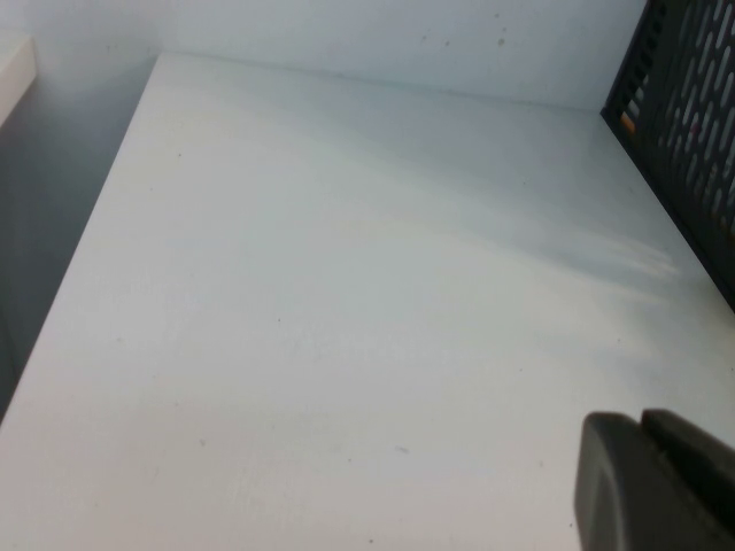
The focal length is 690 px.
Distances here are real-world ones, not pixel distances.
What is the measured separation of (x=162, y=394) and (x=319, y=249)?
131mm

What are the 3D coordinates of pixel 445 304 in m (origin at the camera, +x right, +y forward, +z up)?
(0.041, 0.373, -0.015)

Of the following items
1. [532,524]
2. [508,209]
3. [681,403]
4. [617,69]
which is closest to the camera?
[532,524]

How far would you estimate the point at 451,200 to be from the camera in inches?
17.99

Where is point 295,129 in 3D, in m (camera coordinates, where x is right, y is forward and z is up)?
(-0.052, 0.491, 0.106)

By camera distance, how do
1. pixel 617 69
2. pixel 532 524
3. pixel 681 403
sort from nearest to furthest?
pixel 532 524
pixel 681 403
pixel 617 69

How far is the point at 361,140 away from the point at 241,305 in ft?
0.656

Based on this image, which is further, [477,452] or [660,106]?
[660,106]

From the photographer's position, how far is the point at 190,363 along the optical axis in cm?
30.7

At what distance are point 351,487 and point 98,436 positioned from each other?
101 millimetres

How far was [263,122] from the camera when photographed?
0.490 m

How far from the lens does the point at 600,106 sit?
60.4 cm

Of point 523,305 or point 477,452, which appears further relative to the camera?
point 523,305

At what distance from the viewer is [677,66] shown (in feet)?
1.628

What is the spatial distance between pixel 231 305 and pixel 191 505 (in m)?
0.110

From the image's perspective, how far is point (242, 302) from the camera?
1.129ft

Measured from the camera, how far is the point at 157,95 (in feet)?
1.609

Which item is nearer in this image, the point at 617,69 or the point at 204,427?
the point at 204,427

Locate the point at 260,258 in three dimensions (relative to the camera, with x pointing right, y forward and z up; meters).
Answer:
(-0.059, 0.372, 0.010)

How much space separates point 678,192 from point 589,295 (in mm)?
142

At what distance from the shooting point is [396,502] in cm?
27.4

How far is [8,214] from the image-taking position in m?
0.624

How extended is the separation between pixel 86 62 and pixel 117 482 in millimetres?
397
